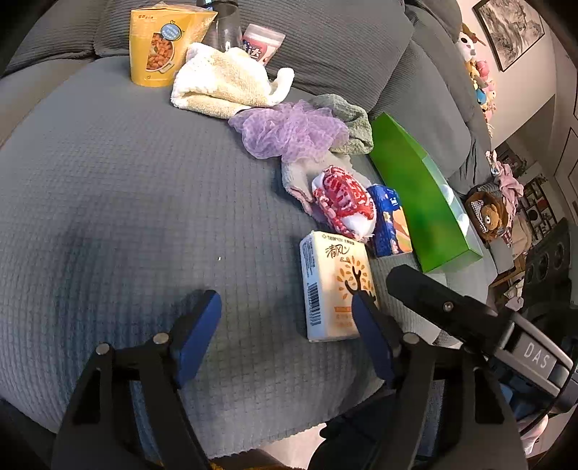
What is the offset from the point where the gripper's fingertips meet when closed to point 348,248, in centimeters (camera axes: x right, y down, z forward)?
(4.3, -2.6, 2.3)

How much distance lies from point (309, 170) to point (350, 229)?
0.224 ft

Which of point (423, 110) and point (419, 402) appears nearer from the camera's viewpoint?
point (419, 402)

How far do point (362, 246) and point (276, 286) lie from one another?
0.074 meters

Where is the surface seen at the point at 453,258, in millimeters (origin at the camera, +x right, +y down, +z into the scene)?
(200, 28, 212)

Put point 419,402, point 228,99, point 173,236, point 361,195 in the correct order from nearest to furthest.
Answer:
point 419,402, point 173,236, point 361,195, point 228,99

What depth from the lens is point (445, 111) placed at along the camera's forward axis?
530 millimetres

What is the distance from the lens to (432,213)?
240mm

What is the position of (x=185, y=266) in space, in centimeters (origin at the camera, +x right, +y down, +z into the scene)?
(-6.0, 1.8, 11.9)

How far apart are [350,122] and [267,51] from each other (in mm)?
189

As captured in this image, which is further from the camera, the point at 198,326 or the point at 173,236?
the point at 173,236

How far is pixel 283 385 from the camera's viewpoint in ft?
0.363

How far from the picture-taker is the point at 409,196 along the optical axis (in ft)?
0.895

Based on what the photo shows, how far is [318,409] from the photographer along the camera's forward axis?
0.111 m

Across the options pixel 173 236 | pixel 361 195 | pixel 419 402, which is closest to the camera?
pixel 419 402

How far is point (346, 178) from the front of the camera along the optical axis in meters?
0.172

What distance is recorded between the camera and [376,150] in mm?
328

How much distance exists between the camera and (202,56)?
0.164 meters

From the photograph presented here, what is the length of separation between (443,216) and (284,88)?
0.243 meters

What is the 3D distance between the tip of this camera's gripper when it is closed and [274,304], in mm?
13

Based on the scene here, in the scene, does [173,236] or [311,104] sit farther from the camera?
[311,104]

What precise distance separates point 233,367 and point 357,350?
96 mm

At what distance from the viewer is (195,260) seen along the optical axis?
12.4 cm

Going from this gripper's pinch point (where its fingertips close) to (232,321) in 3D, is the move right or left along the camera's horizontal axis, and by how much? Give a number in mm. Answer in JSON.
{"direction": "left", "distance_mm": 32}

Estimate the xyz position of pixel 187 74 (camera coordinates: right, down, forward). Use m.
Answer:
(-0.106, -0.169, 0.167)

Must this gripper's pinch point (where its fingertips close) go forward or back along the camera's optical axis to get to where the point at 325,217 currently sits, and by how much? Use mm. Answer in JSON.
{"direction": "forward", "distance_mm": 60}

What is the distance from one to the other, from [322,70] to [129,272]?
18.21 inches
